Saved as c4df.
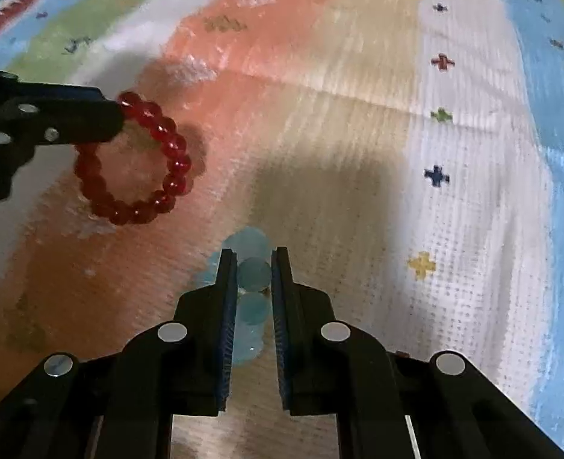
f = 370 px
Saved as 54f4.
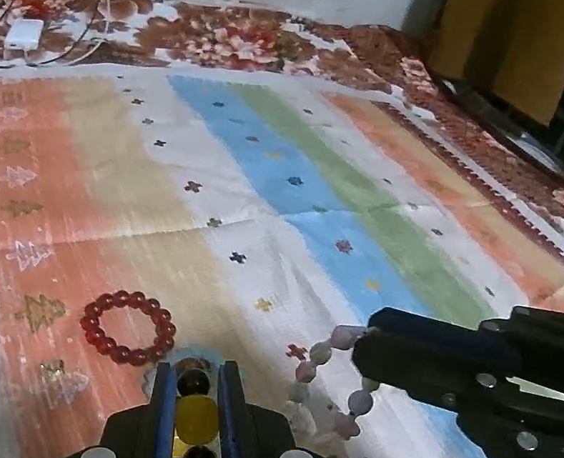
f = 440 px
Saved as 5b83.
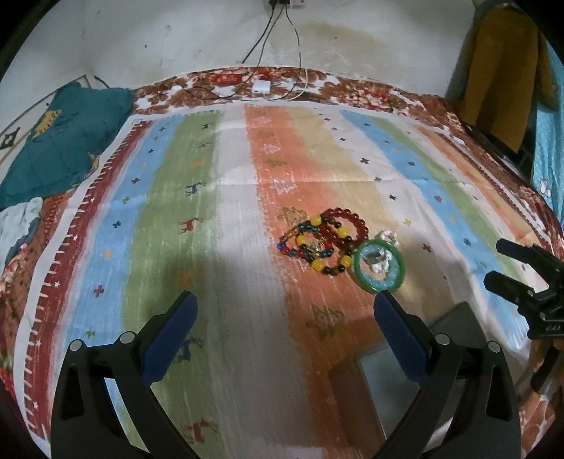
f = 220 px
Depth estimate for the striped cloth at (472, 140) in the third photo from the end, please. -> The striped cloth at (472, 140) in the third photo from the end sits 22.3 cm from the camera.
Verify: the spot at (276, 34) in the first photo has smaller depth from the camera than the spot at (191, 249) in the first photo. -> No.
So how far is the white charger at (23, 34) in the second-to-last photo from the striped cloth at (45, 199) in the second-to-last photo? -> The distance of the white charger at (23, 34) in the second-to-last photo from the striped cloth at (45, 199) in the second-to-last photo is about 53.9 cm.
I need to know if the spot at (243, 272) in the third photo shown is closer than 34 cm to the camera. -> Yes.
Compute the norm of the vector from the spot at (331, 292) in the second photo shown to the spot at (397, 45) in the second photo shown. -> distance from the spot at (331, 292) in the second photo shown to the spot at (397, 45) in the second photo shown is roughly 105.2 cm
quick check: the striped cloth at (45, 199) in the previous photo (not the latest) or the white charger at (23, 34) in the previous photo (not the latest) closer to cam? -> The nearer to the camera, of the striped cloth at (45, 199) in the previous photo (not the latest) and the white charger at (23, 34) in the previous photo (not the latest), is the striped cloth.
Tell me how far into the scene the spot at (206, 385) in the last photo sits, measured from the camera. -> The distance from the camera to the spot at (206, 385) in the last photo is 14.8 cm.
